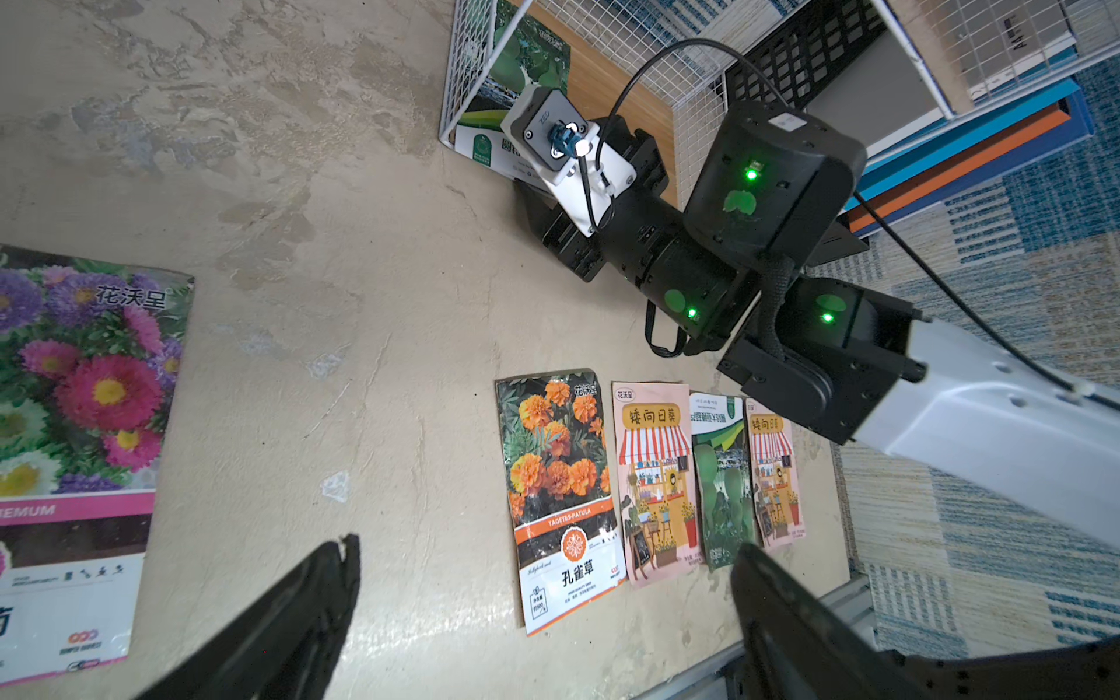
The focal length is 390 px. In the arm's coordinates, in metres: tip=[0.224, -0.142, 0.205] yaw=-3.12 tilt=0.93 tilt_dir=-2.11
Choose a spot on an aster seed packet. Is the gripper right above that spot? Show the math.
Aster seed packet: at (79, 424)
Where the gripper would land: (363, 500)
Offset right in the picture ≈ -0.129 m
Offset up in the picture ≈ 0.037 m
Picture right, in the arm's axes = (cos(yaw), sin(yaw)) = (cos(-3.12), sin(-3.12)) = (-1.000, -0.022)
Picture up, in the arm's axes = (-sin(yaw), cos(yaw)) = (0.022, -1.000)
Move = offset right × picture right + offset up × picture up = -0.129 × (-1.000, -0.022) + 0.037 × (0.022, -1.000) = (0.130, -0.034) m
Target = tip + move = (0.224, -0.142) + (0.130, -0.034) = (0.354, -0.176) m
Distance to move = √(0.130² + (-0.034)²) = 0.134 m
Lined up (within 0.02 m)? 0.134 ≥ 0.02, so no
